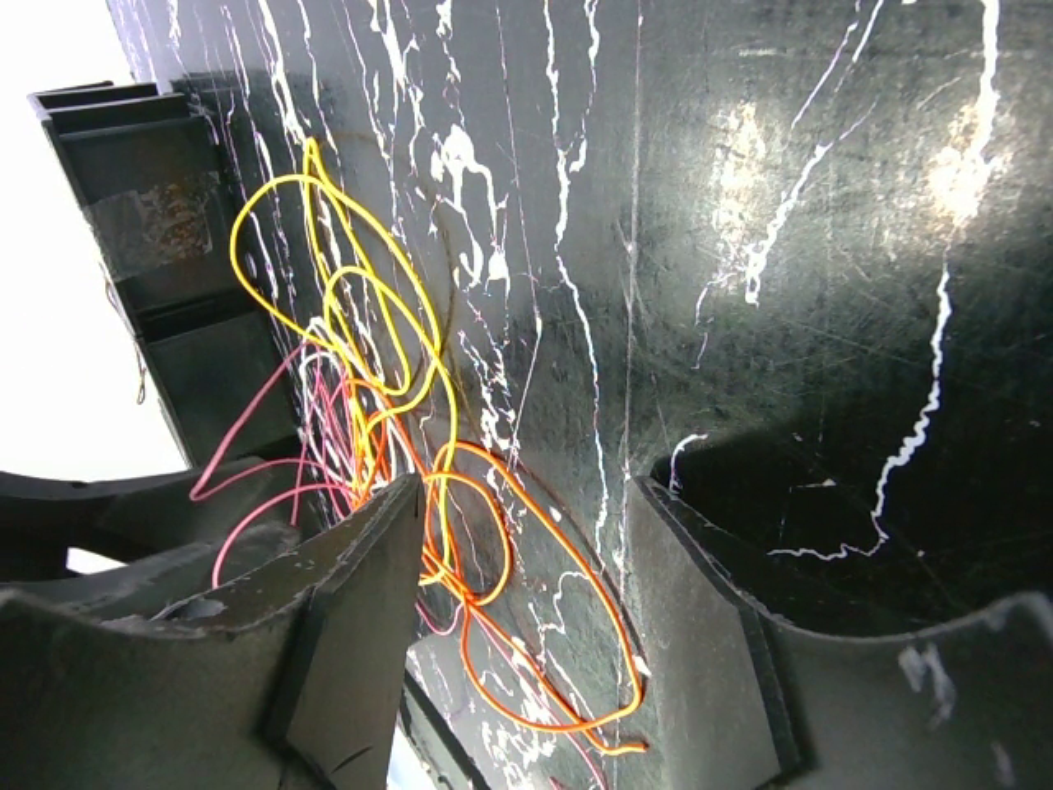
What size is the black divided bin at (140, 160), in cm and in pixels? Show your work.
True size ≈ 22.5 cm
Opposite edges: (106, 83), (243, 405)
Apparent size = √((243 - 106)² + (405 - 83)²) = 350 px
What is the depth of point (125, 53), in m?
0.51
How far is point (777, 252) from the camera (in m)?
0.10
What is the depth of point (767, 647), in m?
0.06
